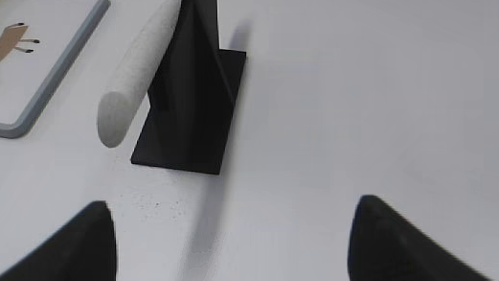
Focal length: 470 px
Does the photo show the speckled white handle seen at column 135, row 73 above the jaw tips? yes
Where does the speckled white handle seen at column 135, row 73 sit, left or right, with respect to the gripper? left
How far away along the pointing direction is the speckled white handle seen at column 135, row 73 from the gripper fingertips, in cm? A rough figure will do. 16 centimeters
